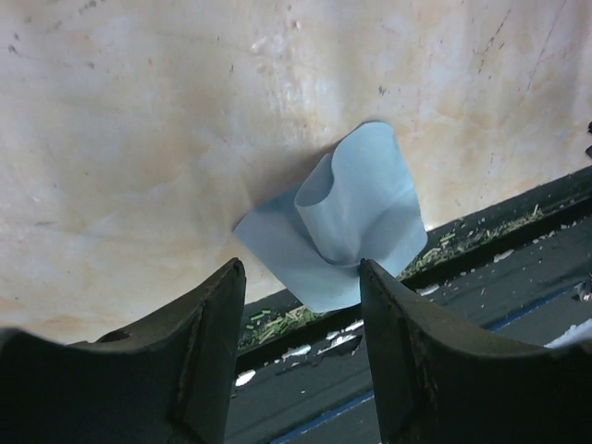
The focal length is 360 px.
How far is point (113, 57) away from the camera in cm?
12.3

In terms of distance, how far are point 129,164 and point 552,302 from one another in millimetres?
320

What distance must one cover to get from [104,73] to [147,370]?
109mm

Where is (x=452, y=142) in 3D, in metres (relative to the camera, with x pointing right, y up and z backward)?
(0.083, 0.043, -0.196)

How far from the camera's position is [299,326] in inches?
8.67

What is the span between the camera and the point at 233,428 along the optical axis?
0.681 ft

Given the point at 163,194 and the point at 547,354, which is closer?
the point at 547,354

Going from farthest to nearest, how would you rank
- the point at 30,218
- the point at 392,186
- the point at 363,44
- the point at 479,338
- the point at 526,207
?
the point at 526,207 > the point at 392,186 > the point at 363,44 > the point at 30,218 > the point at 479,338

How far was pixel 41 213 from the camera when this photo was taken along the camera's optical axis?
0.434 feet

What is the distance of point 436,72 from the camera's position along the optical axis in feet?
0.575

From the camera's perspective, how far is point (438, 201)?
0.208 meters

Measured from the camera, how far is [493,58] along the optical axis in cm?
18.5

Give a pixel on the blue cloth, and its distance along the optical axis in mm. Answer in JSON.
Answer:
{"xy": [361, 213], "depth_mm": 174}

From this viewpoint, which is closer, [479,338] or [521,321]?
[479,338]

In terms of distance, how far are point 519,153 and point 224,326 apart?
205mm

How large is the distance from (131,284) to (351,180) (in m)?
0.109

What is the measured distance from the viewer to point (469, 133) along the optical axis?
198mm

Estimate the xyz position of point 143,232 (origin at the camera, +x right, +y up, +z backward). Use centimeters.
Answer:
(-6.5, -0.4, -14.9)
